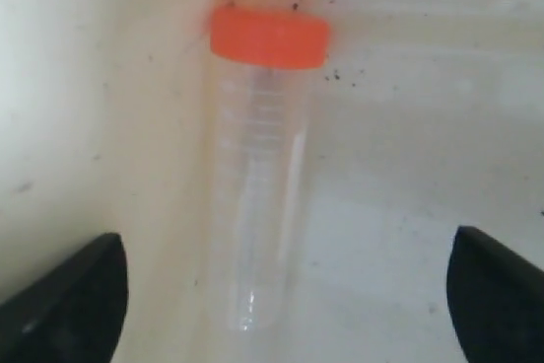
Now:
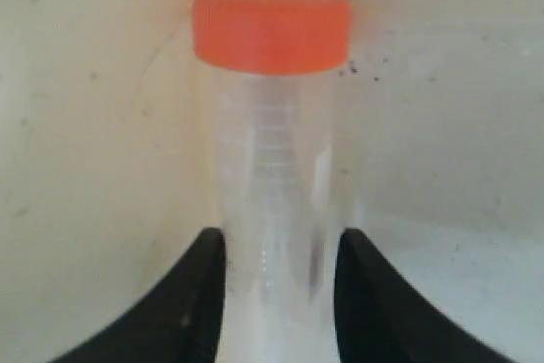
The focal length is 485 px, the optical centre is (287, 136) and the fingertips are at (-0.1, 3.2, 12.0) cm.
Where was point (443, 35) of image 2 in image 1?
[404, 57]
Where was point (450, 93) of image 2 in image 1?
[406, 100]
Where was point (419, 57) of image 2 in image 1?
[385, 72]
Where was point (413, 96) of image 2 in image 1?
[379, 100]
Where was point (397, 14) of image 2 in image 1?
[372, 38]
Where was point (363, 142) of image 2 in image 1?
[340, 133]
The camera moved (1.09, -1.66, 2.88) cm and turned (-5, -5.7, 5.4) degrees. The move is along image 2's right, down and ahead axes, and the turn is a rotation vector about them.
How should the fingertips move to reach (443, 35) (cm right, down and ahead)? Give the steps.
In image 1: (404, 57)
Lens distortion: small
Corrected for the turn = (404, 57) rotated by (5, 5.7, -5.4) degrees = (449, -4)
Shift in y = -4 - 35 = -39 px
Pixels from centre = -4 - 136 = -140 px
Depth = (focal length * move down - pixels from centre * move ahead) / shift = (485 * (-1.66) - (-140) * 2.88) / (-39) = (-805.1 - (-403.2)) / (-39) = -401.9 / (-39) = 10.3 cm
Right of the camera = (x - centre x) * depth / focal length = (443 - 287) * 10.3 / 485 = 3.3 cm
Down from the camera = (y - centre y) * depth / focal length = (35 - 136) * 10.3 / 485 = -2.1 cm
From the fingertips = (right, down, depth) - fingertips = (3.3, -2.1, 10.3) - (-0.1, 3.2, 12.0) = (3.4, -5.3, -1.7) cm
Is that point where the fingertips would close? no
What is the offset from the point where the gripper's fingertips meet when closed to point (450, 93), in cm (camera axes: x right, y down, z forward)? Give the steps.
In image 1: (406, 100)
Lens distortion: small
Corrected for the turn = (406, 100) rotated by (5, 5.7, -5.4) degrees = (454, 41)
Shift in y = 41 - 93 = -52 px
Pixels from centre = 41 - 136 = -95 px
Depth = (focal length * move down - pixels from centre * move ahead) / shift = (485 * (-1.66) - (-95) * 2.88) / (-52) = (-805.1 - (-273.6)) / (-52) = -531.5 / (-52) = 10.2 cm
Right of the camera = (x - centre x) * depth / focal length = (450 - 287) * 10.2 / 485 = 3.4 cm
Down from the camera = (y - centre y) * depth / focal length = (93 - 136) * 10.2 / 485 = -0.9 cm
From the fingertips = (right, down, depth) - fingertips = (3.4, -0.9, 10.2) - (-0.1, 3.2, 12.0) = (3.5, -4.1, -1.8) cm
Is that point where the fingertips would close? no
